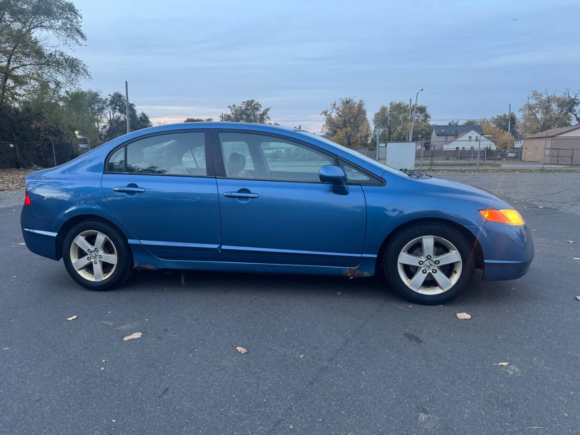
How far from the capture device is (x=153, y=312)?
149 inches

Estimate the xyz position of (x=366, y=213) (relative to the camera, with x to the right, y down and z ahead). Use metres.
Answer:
(0.67, -0.04, 3.79)

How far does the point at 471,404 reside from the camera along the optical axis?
96.3 inches

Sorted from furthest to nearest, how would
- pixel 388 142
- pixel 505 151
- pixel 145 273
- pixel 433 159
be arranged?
1. pixel 505 151
2. pixel 433 159
3. pixel 388 142
4. pixel 145 273

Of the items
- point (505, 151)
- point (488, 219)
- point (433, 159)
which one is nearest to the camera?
point (488, 219)

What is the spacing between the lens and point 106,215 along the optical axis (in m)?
4.11

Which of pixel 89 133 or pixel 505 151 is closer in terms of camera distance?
pixel 89 133

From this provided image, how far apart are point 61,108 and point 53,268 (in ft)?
90.2

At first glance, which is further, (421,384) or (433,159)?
(433,159)

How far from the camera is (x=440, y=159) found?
148ft

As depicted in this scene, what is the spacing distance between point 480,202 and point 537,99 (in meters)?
82.4

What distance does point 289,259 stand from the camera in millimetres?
3986

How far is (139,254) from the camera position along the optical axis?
4.21 meters

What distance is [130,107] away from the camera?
77.4 m

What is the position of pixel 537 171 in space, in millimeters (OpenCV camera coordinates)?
(13520, -2516, 23672)

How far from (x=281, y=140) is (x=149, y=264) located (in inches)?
69.3

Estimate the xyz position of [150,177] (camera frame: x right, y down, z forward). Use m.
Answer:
(-1.33, -0.38, 4.14)

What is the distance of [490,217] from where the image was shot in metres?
3.75

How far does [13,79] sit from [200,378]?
3001 centimetres

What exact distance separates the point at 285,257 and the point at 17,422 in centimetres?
231

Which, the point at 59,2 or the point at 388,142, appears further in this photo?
the point at 59,2

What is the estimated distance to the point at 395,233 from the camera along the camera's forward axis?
3.86m

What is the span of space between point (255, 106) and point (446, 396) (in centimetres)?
6068
